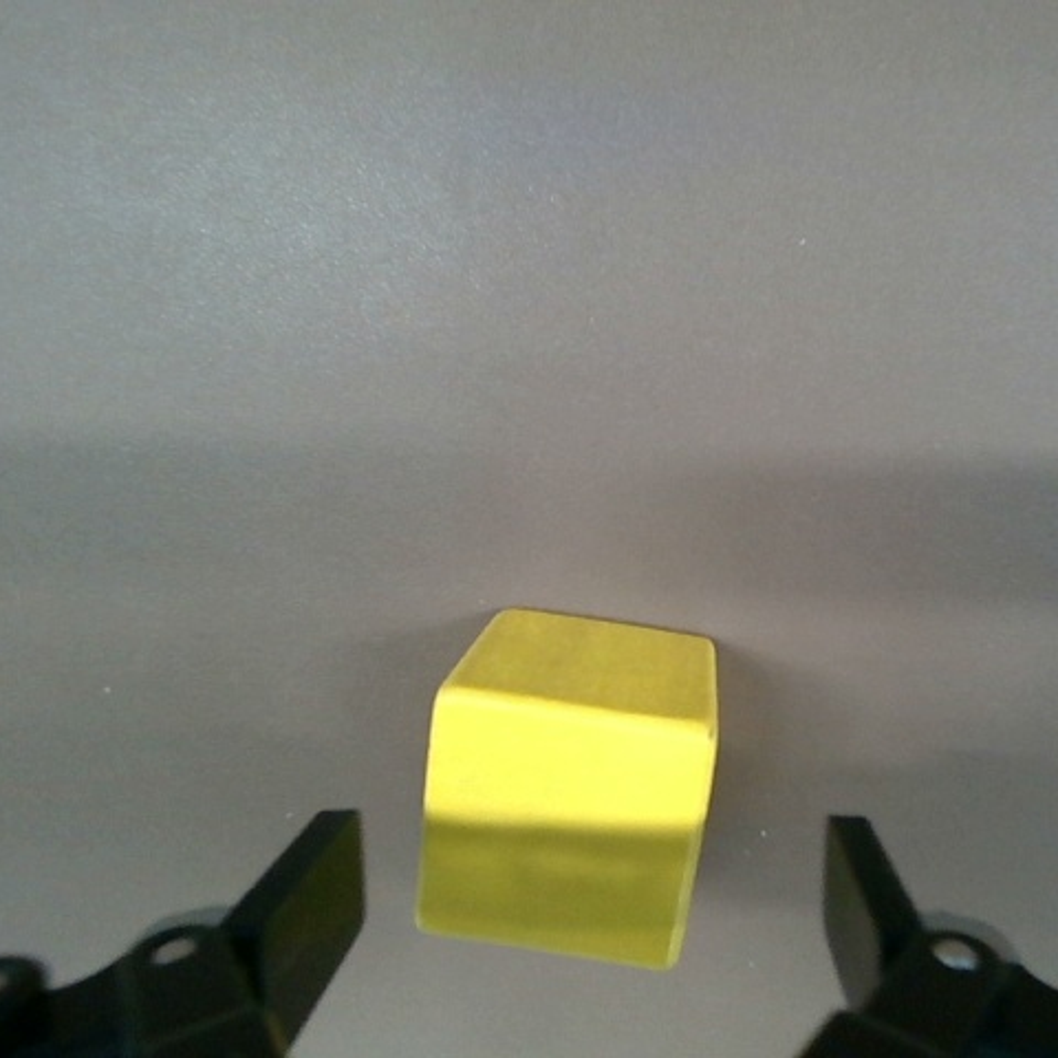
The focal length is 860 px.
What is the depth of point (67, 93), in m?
0.175
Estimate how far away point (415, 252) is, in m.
0.178
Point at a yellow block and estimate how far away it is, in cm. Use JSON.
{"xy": [571, 750], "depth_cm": 14.9}
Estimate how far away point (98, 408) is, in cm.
18.9
